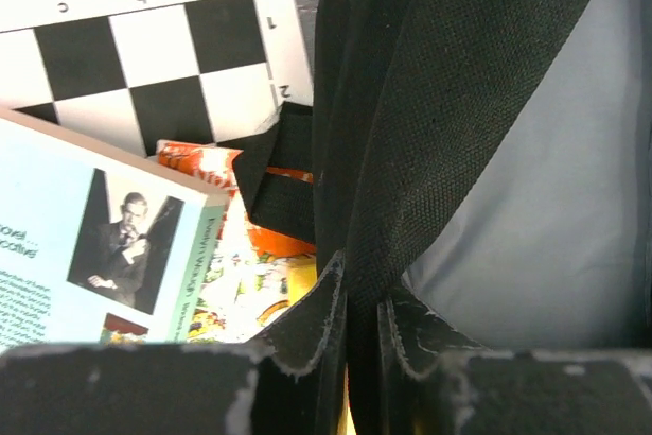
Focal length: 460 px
Would you disagree or agree that, from the camera's view, the teal book seen at (x=67, y=230) is not on the gripper's right? Format: JSON
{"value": "agree"}
To centre the bag seen at (x=598, y=227) by extending the frame, which side should I extend, right or left? Format: JSON
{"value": "right"}
Using clock directions with 12 straight ahead, is the chessboard seen at (x=142, y=57) nearer 3 o'clock or 9 o'clock for someone behind the camera facing the same way? Format: JSON
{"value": "9 o'clock"}
